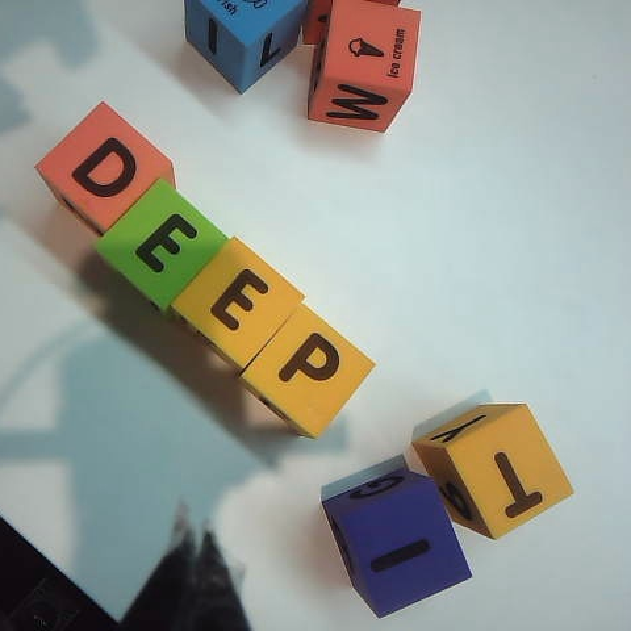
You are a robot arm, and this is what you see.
Lining the jaws up with the red-orange block seen at column 366, row 58 requires a translation of 7 cm right and 3 cm up.
The horizontal offset in the image from the tool tip to the yellow block seen at column 306, row 371 is 3 cm right.
Relative to my fingers, the green block seen at column 161, row 242 is on my left.
The forward offset of the yellow-orange block seen at column 490, row 460 from the gripper's fingertips along the gripper's pointing direction is 16 cm.
